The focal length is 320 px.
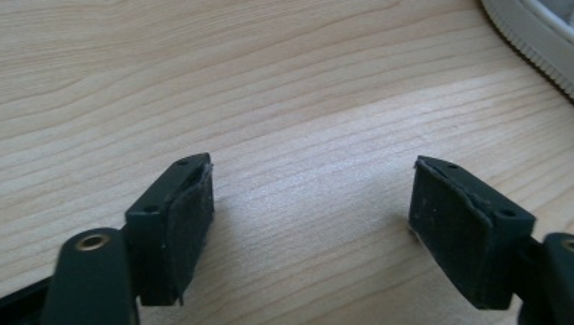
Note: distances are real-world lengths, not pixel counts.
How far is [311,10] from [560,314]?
0.499 ft

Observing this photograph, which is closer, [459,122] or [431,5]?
[459,122]

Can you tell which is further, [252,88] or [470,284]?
[252,88]

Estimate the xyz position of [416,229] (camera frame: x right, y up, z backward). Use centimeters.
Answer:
(4.1, -2.1, -10.0)

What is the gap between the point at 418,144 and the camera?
0.12 metres

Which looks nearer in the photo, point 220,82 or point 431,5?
point 220,82

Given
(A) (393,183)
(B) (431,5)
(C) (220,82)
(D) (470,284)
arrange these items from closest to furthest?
(D) (470,284)
(A) (393,183)
(C) (220,82)
(B) (431,5)

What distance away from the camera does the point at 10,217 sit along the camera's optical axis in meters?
0.10

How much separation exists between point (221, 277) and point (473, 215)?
0.232 feet

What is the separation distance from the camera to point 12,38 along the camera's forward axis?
0.14 m

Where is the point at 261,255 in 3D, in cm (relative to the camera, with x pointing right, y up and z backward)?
(-0.8, -2.9, -10.1)

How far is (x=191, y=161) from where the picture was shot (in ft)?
0.28

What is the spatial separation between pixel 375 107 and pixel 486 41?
0.239ft

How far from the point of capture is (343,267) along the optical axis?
0.10 meters

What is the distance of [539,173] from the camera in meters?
0.12

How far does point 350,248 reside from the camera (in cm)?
10.3

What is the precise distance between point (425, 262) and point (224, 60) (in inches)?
4.45

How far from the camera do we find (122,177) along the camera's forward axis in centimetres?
11.2

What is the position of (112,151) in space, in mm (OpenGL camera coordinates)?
(-65, 4, -117)

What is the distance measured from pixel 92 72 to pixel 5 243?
2.94 inches

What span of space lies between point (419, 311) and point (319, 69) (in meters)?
0.10

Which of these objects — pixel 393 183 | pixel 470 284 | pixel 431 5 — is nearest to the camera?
pixel 470 284

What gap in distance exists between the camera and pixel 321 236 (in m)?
0.10
